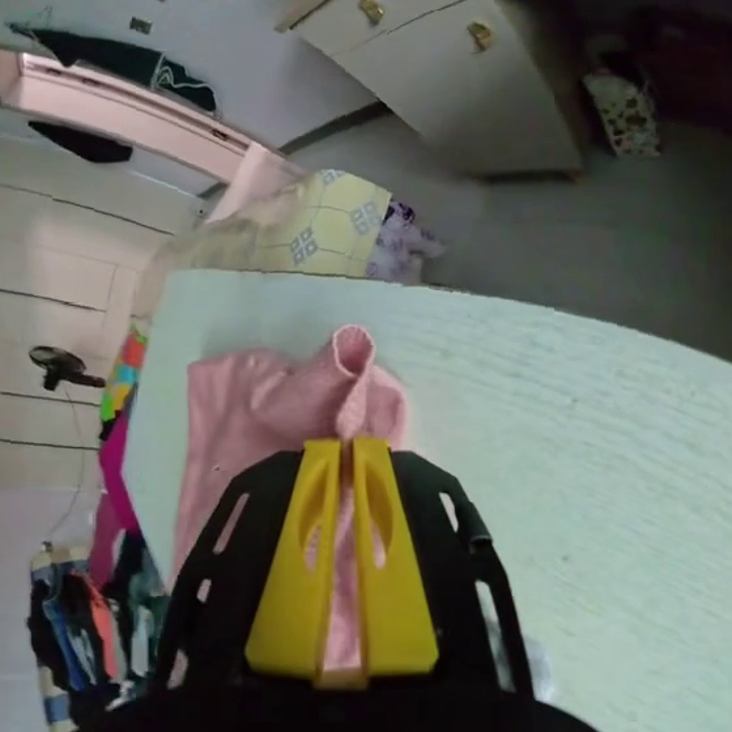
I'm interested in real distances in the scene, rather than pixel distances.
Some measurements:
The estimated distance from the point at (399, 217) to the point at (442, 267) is 32 cm.
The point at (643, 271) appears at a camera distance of 82 cm.
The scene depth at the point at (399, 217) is 98 cm.
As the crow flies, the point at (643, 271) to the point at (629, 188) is 28 cm.
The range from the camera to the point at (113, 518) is 81 cm.
